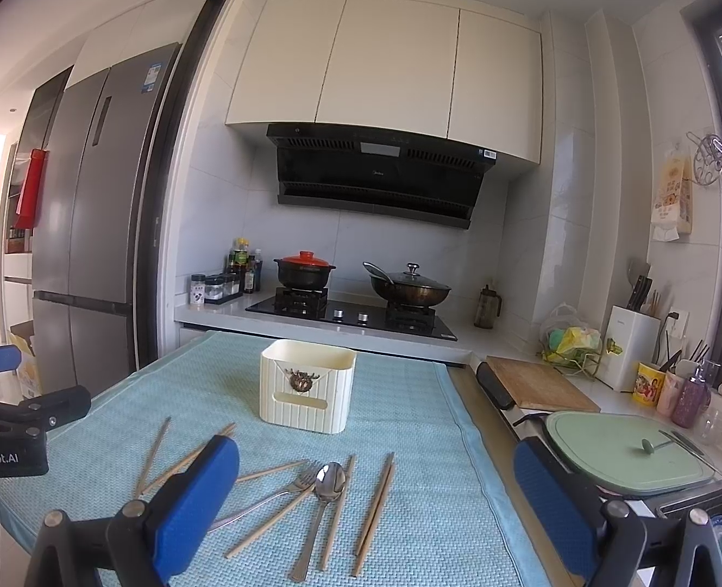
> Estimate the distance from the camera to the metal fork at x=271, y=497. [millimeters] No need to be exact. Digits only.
364
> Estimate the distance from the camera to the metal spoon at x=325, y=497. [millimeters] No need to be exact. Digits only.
374
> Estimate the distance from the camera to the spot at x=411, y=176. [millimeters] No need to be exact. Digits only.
1355
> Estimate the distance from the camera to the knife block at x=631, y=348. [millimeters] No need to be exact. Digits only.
740
